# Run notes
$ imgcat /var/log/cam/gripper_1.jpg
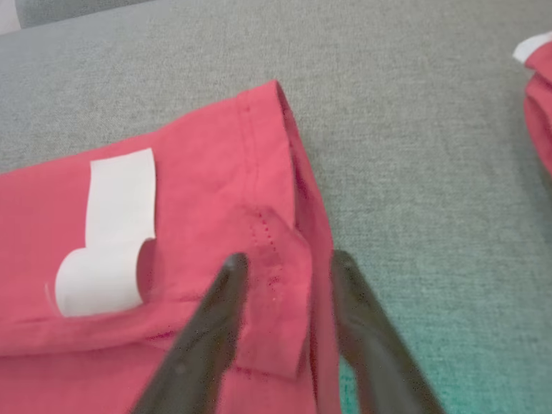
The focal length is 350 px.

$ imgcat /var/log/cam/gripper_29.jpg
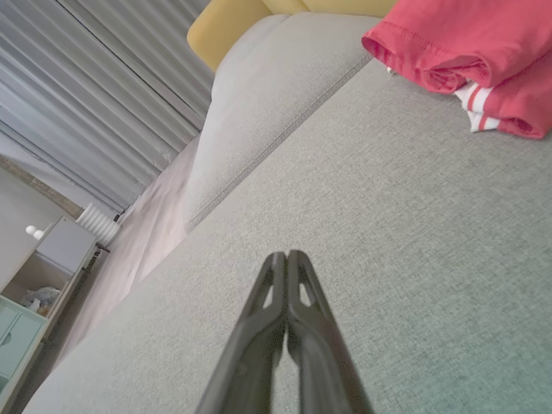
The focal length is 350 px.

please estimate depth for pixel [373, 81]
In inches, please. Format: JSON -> {"result_in": 13.6}
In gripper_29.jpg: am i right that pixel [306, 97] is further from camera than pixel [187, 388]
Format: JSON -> {"result": true}
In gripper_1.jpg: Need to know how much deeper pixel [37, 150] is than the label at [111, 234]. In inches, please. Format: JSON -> {"result_in": 2.1}
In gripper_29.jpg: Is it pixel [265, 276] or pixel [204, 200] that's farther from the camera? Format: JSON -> {"result": "pixel [204, 200]"}
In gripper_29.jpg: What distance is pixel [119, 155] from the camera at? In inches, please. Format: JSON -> {"result_in": 152.5}
